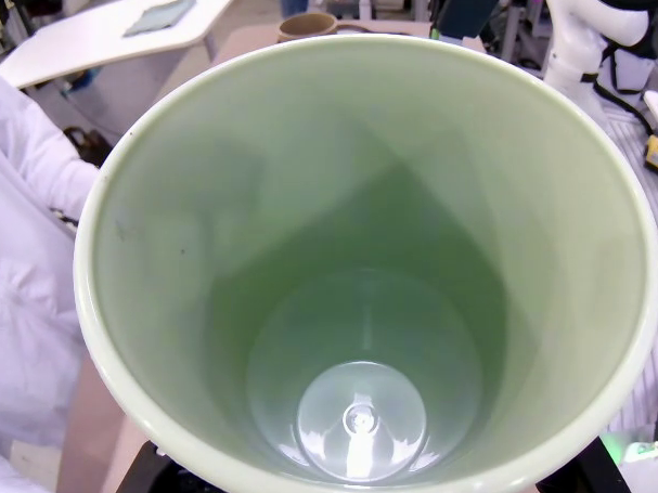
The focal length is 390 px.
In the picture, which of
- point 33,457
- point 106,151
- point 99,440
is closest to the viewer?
point 99,440

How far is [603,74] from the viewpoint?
1721mm

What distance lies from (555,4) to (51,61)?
1.515 metres

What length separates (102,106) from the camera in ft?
7.812

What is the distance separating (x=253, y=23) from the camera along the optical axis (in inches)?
109.09

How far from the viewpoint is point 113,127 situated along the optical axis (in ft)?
7.253

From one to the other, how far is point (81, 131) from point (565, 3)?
212.6cm

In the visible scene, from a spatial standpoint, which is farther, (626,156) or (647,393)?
(626,156)

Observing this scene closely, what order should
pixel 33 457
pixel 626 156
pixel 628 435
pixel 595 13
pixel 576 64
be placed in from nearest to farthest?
pixel 628 435
pixel 595 13
pixel 576 64
pixel 626 156
pixel 33 457

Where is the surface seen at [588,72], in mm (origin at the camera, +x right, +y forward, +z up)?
(527, 626, 358)

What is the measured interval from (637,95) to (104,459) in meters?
2.799

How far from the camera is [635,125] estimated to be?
0.821 metres

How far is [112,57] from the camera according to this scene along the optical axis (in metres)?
0.943

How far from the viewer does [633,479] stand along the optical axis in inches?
13.74

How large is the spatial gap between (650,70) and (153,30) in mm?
2510

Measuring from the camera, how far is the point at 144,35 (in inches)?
38.99

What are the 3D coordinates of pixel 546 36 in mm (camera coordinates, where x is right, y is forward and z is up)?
(1714, 2467, 1667)

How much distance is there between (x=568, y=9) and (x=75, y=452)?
3.476ft

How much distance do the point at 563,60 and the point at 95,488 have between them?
1.058 meters

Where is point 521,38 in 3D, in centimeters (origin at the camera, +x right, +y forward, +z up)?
(145.3, 244.4, 157.9)

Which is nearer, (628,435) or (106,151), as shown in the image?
(628,435)

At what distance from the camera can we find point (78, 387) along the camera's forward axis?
0.412 m
